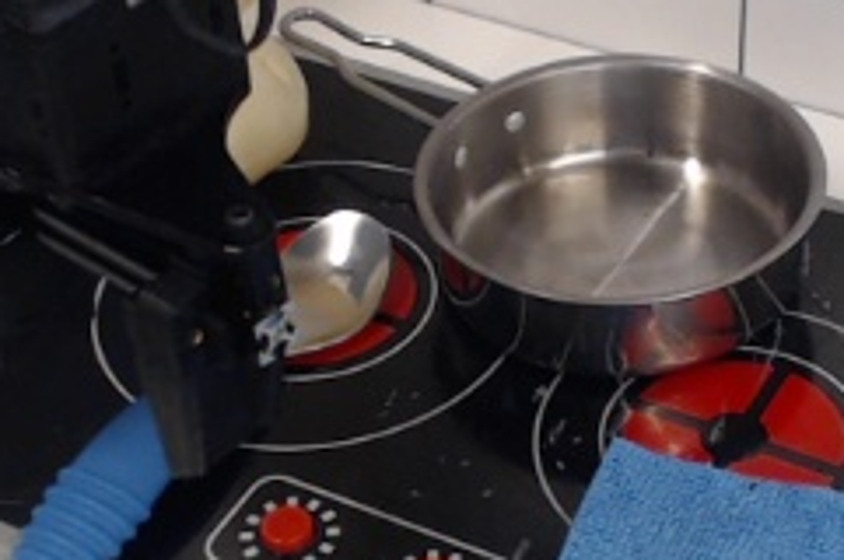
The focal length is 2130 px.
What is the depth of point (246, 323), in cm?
38.5
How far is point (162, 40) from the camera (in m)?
0.385
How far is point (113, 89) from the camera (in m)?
0.381
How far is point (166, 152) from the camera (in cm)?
39.3
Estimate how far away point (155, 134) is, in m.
0.394
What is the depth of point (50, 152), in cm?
38.2
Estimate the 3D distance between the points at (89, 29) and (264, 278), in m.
0.052
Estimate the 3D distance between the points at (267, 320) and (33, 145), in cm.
5.3
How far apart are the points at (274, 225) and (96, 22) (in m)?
0.046
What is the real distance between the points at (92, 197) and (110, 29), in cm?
3.1
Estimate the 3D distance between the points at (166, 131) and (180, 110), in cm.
0.5
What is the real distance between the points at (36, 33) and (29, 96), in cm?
1.6
